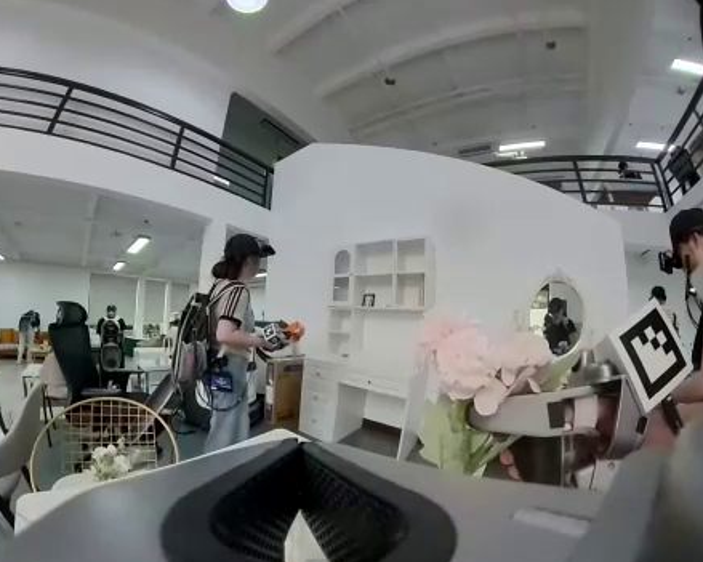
| proximity winner point [345, 340] vs point [404, 120] | point [345, 340] |
| camera depth of point [122, 281] (m) | 4.7 |
| nearer the camera, point [433, 122] or point [72, 370] | point [72, 370] |
| measured distance point [431, 125] to point [404, 120] (m) | 0.8 |
